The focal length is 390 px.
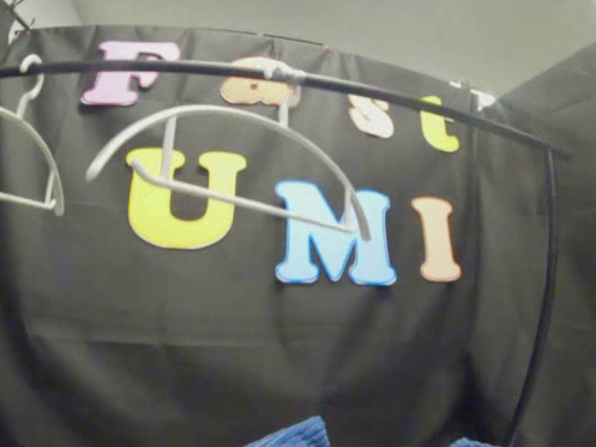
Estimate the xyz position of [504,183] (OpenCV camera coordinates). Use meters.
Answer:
(0.747, -0.179, 1.235)

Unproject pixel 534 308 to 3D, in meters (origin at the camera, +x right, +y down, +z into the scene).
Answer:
(0.722, 0.252, 0.966)

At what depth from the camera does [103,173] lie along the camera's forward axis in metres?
0.942

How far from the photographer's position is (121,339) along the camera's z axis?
788 mm

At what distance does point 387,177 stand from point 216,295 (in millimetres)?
696

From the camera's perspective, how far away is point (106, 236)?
0.878 m

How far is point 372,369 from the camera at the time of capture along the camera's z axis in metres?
0.986

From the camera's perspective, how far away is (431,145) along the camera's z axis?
53.20 inches

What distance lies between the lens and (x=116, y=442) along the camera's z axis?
684mm

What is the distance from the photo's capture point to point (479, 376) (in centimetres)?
104.9

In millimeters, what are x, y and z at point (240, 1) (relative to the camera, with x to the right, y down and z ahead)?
(-305, -1807, 2290)

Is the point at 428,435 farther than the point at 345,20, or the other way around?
the point at 345,20

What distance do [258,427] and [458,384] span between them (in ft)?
2.303

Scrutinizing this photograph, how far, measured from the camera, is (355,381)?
3.134ft

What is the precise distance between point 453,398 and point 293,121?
1.148 metres

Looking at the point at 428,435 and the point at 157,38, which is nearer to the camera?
the point at 428,435

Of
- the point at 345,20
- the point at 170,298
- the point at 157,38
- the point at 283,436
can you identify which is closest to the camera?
the point at 283,436

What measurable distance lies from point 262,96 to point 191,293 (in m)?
0.760

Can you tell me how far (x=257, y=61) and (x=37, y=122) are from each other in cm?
76.2

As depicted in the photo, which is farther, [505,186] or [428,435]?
[505,186]

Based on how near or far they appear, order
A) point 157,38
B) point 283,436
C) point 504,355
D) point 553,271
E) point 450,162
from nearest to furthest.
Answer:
1. point 283,436
2. point 553,271
3. point 504,355
4. point 157,38
5. point 450,162

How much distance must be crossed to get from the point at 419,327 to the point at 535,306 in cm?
37.9

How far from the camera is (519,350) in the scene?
954mm
